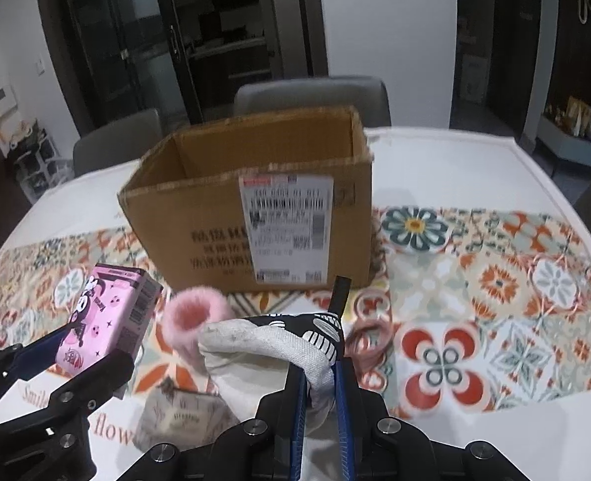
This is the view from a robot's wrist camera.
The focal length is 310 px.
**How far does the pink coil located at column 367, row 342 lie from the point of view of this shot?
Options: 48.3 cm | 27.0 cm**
27.0 cm

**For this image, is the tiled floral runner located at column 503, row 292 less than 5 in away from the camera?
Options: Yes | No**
No

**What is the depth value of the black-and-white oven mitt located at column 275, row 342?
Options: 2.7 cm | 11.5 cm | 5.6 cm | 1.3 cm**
11.5 cm

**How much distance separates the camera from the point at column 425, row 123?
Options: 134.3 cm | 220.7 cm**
134.3 cm

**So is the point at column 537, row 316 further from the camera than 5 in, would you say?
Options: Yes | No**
Yes

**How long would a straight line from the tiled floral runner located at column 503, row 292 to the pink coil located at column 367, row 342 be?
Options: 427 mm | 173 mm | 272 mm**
173 mm

